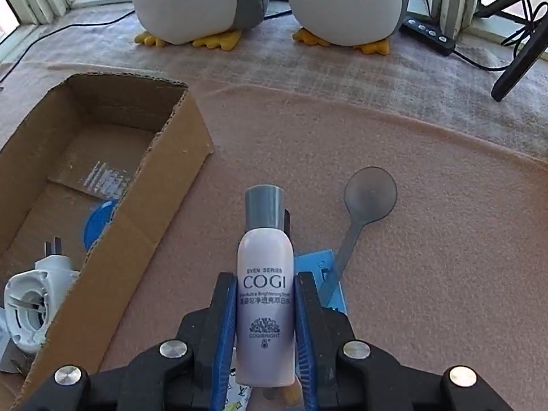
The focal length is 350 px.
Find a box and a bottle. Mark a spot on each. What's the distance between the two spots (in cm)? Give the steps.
Box: pixel (100, 138), depth ≈ 31.2 cm
Bottle: pixel (264, 337), depth ≈ 10.2 cm
Gap across the image ≈ 18.7 cm
Depth gap = 31.2 - 10.2 = 21.0 cm
Distance = √(gap across the image² + depth gap²) = √(18.7² + 21.0²) = 28.1 cm
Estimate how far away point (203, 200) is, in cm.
26.0
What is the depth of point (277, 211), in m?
0.133
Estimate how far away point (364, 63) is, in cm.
32.2
